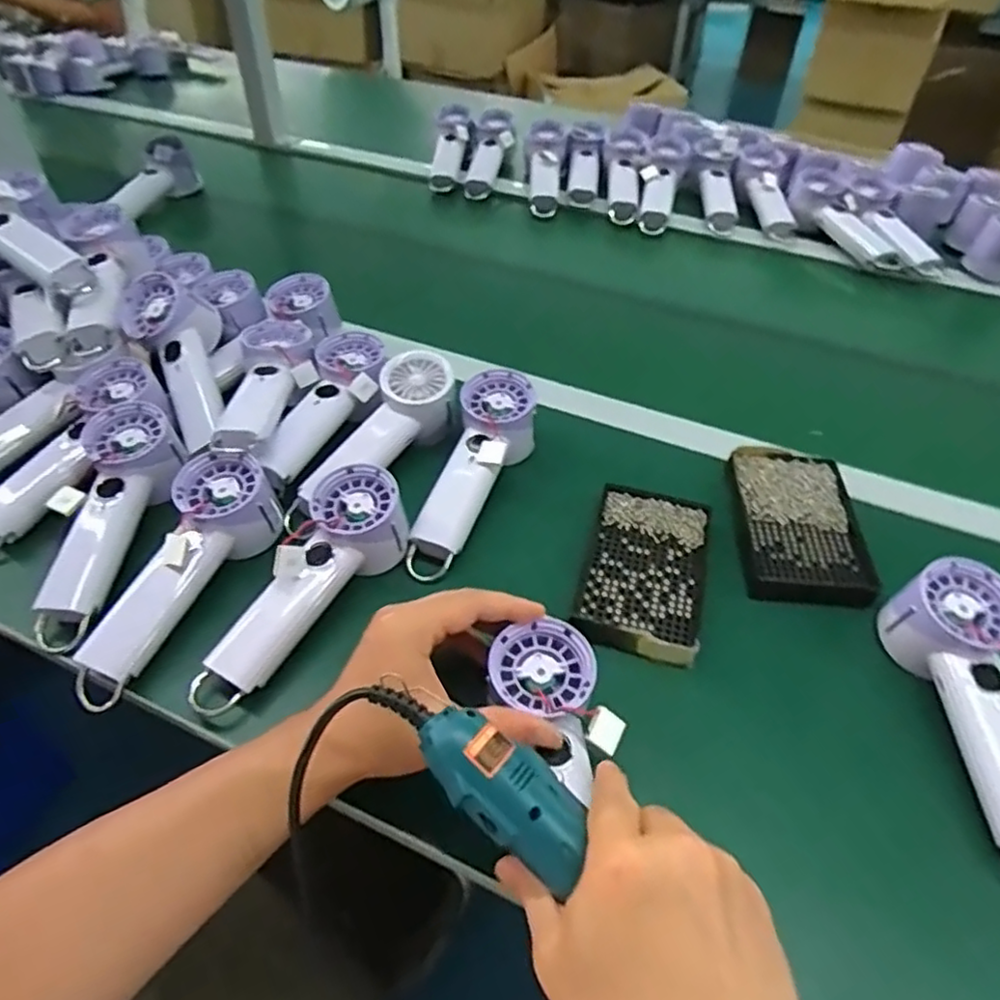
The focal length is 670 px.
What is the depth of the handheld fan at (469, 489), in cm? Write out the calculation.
Edge pixels: (506, 368), (430, 584)
Real span ≈ 19.0 cm
Span in the image = √((506 − 430)² + (584 − 368)²) = 229 px
Distance = focal length × real span ÷ span in the image = 670 × 19.0 ÷ 229 = 55.6 cm
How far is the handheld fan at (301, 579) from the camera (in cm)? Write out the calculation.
Edge pixels: (188, 696), (401, 500)
Real span ≈ 20.0 cm
Span in the image = √((401 − 188)² + (696 − 500)²) = 289 px
Distance = focal length × real span ÷ span in the image = 670 × 20.0 ÷ 289 = 46.4 cm
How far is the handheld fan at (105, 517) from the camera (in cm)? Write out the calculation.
Edge pixels: (156, 405), (44, 650)
Real span ≈ 20.3 cm
Span in the image = √((156 − 44)² + (650 − 405)²) = 269 px
Distance = focal length × real span ÷ span in the image = 670 × 20.3 ÷ 269 = 50.6 cm
